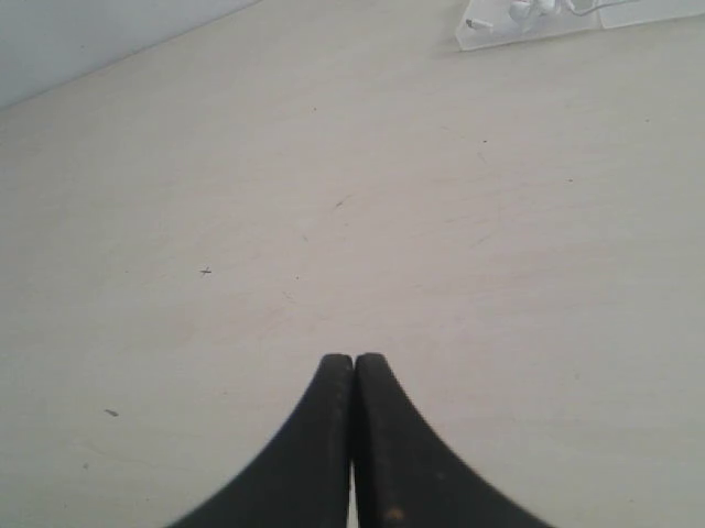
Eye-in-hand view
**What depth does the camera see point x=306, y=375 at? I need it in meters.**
about 0.293 meters

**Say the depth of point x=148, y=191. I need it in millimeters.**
about 487 millimeters

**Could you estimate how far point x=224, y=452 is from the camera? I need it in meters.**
about 0.289 meters

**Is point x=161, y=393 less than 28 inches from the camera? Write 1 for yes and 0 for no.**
1

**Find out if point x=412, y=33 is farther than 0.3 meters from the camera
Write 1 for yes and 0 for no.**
1

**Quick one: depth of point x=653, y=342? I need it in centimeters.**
about 22.3 centimeters

